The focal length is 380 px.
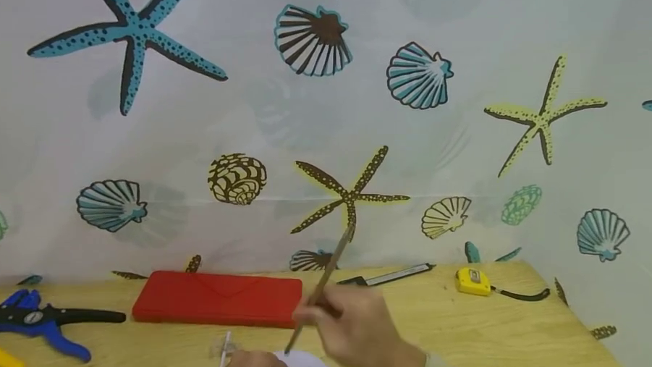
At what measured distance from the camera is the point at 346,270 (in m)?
0.725

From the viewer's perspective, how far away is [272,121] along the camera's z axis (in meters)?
0.511

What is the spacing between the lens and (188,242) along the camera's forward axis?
627mm

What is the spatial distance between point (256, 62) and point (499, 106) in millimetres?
359

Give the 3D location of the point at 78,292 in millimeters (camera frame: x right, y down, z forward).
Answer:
(-394, 192, 643)

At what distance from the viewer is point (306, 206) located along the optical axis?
2.027 ft

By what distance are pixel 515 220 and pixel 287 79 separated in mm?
520

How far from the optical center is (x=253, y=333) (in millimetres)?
582

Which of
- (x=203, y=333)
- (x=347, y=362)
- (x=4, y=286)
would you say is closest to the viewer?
(x=347, y=362)

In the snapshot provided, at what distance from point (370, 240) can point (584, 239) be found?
0.359 m

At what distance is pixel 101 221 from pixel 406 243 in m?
0.495

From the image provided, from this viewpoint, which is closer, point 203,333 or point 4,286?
point 203,333

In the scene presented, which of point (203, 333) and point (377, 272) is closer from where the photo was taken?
point (203, 333)

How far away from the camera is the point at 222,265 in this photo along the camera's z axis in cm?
67.3

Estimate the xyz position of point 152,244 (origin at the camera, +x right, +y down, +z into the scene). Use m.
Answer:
(-0.270, 0.104, 0.618)

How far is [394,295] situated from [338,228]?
6.70 inches

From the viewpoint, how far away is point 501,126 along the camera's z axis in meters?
0.581

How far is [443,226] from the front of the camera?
70.2 centimetres

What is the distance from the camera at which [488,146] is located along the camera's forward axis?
0.599 metres

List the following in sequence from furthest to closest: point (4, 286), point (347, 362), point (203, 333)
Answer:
point (4, 286), point (203, 333), point (347, 362)

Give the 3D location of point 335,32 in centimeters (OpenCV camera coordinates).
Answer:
(1.2, -20.3, 45.2)

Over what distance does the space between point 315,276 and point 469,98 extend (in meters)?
0.421
